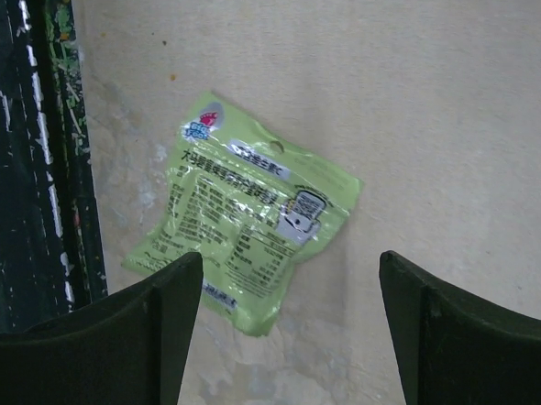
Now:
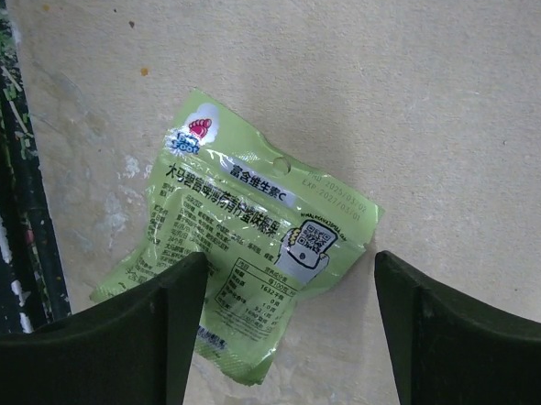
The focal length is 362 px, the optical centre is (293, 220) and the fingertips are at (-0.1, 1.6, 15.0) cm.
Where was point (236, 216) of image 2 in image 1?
[241, 190]
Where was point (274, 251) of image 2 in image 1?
[274, 218]
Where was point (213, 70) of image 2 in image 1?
[224, 73]
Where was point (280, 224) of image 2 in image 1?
[277, 196]
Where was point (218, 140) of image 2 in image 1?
[224, 128]
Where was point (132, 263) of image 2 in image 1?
[155, 235]
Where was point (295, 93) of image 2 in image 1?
[288, 89]
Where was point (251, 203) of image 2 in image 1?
[253, 179]
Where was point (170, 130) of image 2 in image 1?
[185, 121]
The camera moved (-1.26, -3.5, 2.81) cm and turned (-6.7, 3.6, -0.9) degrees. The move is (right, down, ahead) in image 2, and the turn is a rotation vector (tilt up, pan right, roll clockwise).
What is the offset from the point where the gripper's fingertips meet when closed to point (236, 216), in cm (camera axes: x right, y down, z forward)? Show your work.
In image 1: (241, 190)
Lens distortion: small
Corrected for the turn = (241, 190) rotated by (6.7, -3.6, 0.9) degrees = (217, 145)
Shift in y = 145 - 216 = -71 px
Pixels from centre = 145 - 220 = -75 px
Depth = (focal length × move down - pixels from centre × move ahead) / shift = (362 × (-3.5) - (-75) × 2.81) / (-71) = (-1267 - (-210.75)) / (-71) = -1056.25 / (-71) = 14.9 cm
Right of the camera = (x - centre x) × depth / focal length = (236 - 293) × 14.9 / 362 = -2.3 cm
Down from the camera = (y - centre y) × depth / focal length = (216 - 220) × 14.9 / 362 = -0.2 cm
Offset = (right, down, depth) - fingertips = (-2.3, -0.2, 14.9) - (-0.1, 1.6, 15.0) = (-2.2, -1.8, -0.1) cm
Would the fingertips close on that exact spot? maybe
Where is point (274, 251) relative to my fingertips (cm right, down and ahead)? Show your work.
In image 1: (274, 218)
Lens distortion: small
Corrected for the turn = (274, 218) rotated by (6.7, -3.6, 0.9) degrees = (251, 175)
Shift in y = 175 - 251 = -76 px
Pixels from centre = 175 - 220 = -45 px
Depth = (focal length × move down - pixels from centre × move ahead) / shift = (362 × (-3.5) - (-45) × 2.81) / (-76) = (-1267 - (-126.45)) / (-76) = -1140.55 / (-76) = 15.0 cm
Right of the camera = (x - centre x) × depth / focal length = (274 - 293) × 15.0 / 362 = -0.8 cm
Down from the camera = (y - centre y) × depth / focal length = (251 - 220) × 15.0 / 362 = 1.3 cm
Offset = (right, down, depth) - fingertips = (-0.8, 1.3, 15.0) - (-0.1, 1.6, 15.0) = (-0.7, -0.3, 0.0) cm
Would the fingertips close on that exact spot? yes
